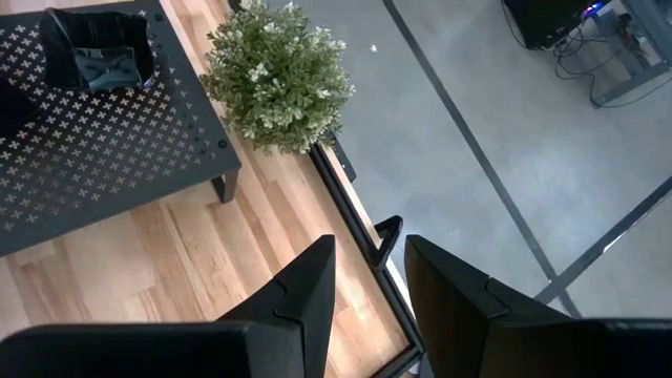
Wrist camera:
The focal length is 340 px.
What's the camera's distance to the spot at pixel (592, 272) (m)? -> ~1.90 m
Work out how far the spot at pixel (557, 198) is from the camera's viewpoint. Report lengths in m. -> ~2.00 m
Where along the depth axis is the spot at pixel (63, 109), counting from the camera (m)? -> ~0.33 m
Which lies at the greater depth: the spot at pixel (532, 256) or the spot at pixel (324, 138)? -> the spot at pixel (532, 256)
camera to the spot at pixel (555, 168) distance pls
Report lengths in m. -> ~2.09 m
